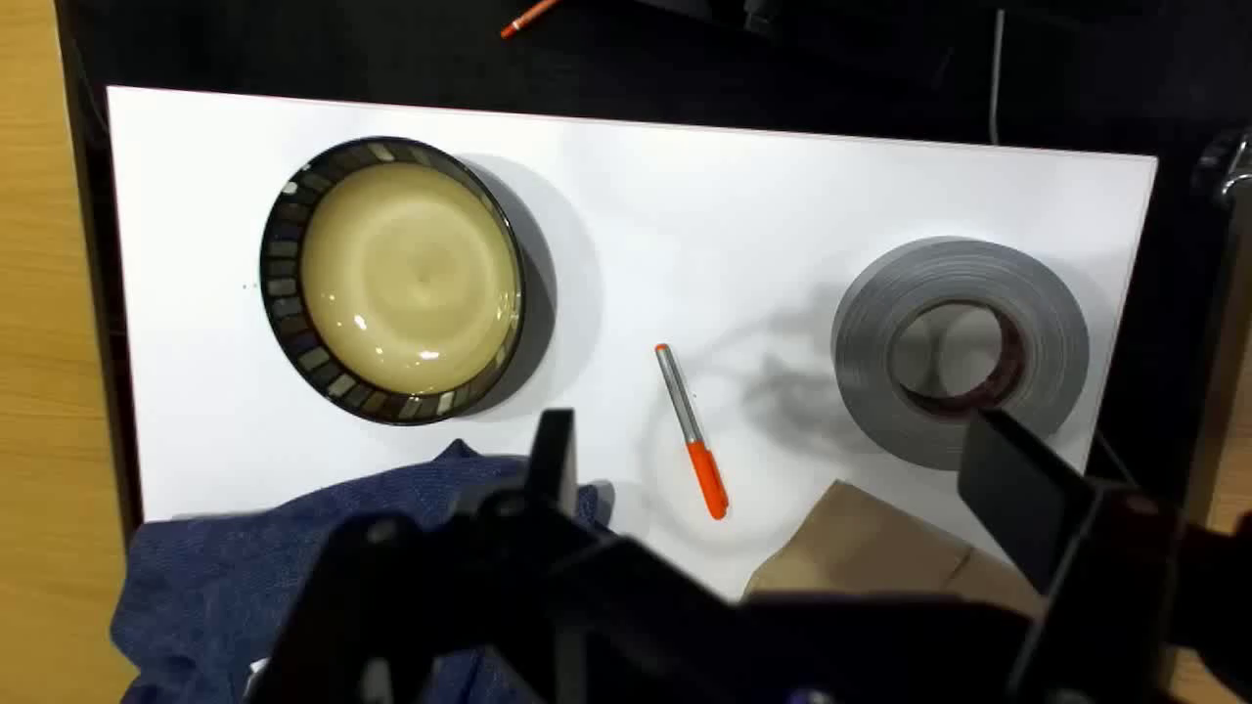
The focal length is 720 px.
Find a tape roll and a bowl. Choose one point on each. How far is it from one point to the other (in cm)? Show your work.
Tape roll: pixel (867, 353), depth ≈ 46.0 cm
Bowl: pixel (417, 279), depth ≈ 53.8 cm
Difference across the image ≈ 31.7 cm
Depth difference = 53.8 - 46.0 = 7.8 cm
Total distance = sqrt(difference across the image^2 + depth difference^2) = sqrt(31.7^2 + 7.8^2) = 32.6 cm
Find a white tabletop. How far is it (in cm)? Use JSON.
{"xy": [684, 226], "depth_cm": 51.2}
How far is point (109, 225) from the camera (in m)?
0.601
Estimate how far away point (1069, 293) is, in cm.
43.4
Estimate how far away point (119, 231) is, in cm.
59.3
